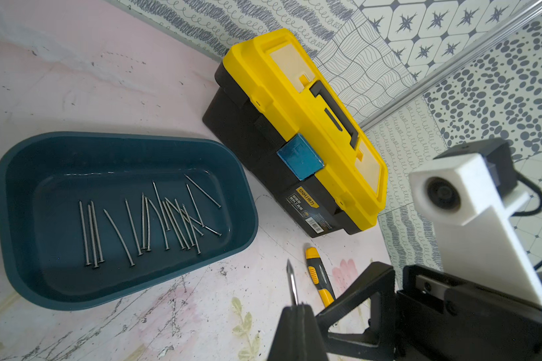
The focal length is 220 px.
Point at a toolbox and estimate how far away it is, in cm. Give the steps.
Position in the image: (277, 114)
Opposite edges: (229, 51), (359, 231)
Apparent span = sqrt((359 - 229)^2 + (231 - 51)^2) = 222 px
True span ≈ 34.2 cm
Depth = focal length * true span / apparent span = 220 * 34.2 / 222 = 33.9 cm
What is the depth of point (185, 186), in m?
0.353
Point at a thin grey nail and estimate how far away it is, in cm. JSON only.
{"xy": [126, 202], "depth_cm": 29.1}
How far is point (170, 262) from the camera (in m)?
0.301
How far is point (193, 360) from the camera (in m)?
0.283
